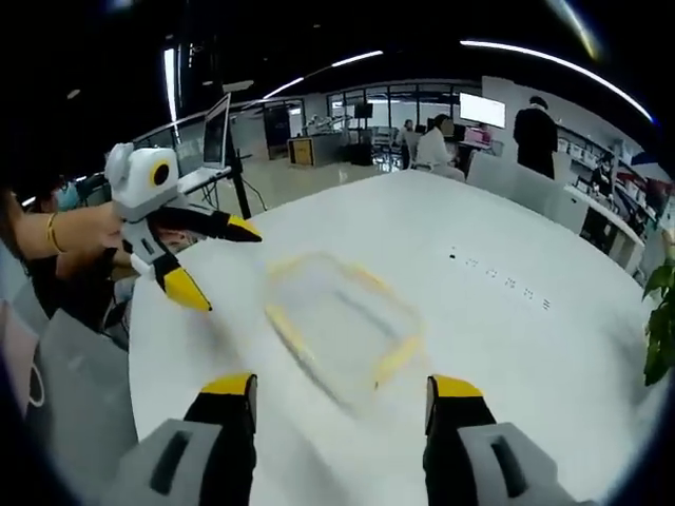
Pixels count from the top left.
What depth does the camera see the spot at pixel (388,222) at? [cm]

50.4 cm or so.

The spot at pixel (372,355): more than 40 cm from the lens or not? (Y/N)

N

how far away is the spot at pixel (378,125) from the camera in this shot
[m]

Roughly 5.057 m from the viewpoint.

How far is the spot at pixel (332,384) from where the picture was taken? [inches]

Looks like 8.5 in.

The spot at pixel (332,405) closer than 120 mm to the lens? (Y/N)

N

